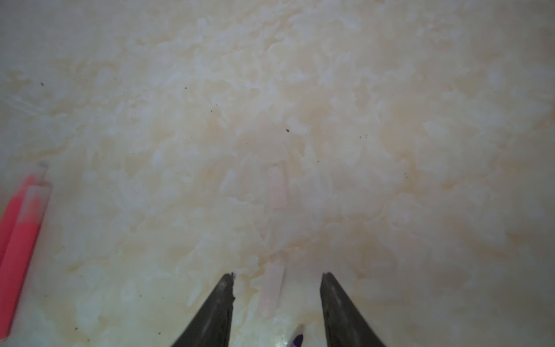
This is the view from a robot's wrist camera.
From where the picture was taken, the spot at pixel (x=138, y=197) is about 0.20 m away.
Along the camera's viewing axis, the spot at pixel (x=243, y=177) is 0.19 m out.
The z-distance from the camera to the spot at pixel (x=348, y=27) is 0.23 m.
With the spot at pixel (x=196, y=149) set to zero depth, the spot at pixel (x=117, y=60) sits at 0.04 m.
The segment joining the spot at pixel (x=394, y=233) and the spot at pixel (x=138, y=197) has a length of 0.24 m.
